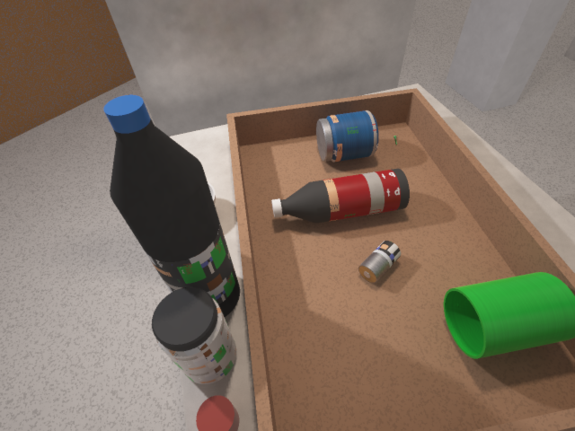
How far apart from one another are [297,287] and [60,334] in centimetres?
143.9

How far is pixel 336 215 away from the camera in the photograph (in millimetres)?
538

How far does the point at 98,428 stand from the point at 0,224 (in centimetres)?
136.0

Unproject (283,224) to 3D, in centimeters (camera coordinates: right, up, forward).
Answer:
(-0.7, -1.6, 57.5)

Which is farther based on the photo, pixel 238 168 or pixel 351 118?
pixel 351 118

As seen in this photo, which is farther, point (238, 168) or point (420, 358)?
point (238, 168)

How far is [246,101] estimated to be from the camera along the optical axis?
2.854 ft

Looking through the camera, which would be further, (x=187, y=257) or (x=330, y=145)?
(x=330, y=145)

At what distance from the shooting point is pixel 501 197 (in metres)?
0.497

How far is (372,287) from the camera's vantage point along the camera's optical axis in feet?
1.608

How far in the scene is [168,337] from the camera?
0.330 meters

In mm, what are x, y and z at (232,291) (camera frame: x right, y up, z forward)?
(-75, -103, 457)

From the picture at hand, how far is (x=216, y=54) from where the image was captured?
76.4 cm

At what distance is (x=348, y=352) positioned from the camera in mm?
432

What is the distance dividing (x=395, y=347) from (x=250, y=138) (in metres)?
0.486

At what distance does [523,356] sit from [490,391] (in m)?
0.067

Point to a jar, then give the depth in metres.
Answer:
(195, 335), 0.330 metres

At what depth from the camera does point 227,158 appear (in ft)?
2.307

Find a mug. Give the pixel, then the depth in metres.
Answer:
[509, 314], 0.367 metres

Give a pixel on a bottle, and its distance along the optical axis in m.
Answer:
(169, 205), 0.296 m
